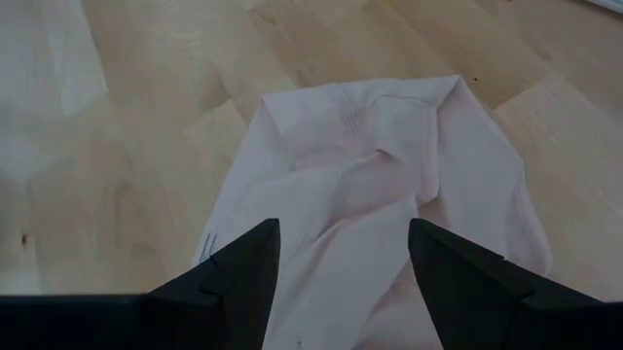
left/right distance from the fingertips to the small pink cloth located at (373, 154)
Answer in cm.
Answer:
From here, 2.4 cm to the right.
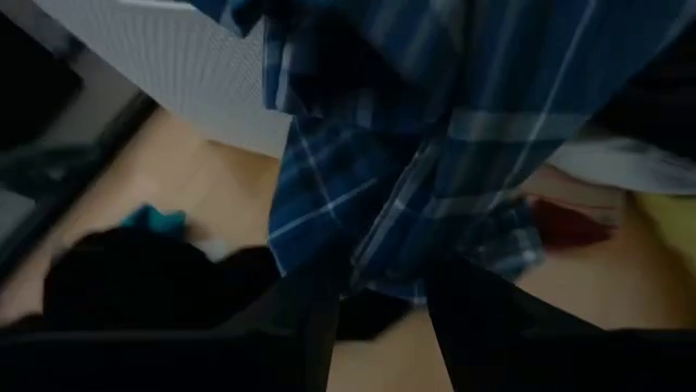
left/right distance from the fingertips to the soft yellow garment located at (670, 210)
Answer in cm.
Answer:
From here, 17.8 cm to the right.
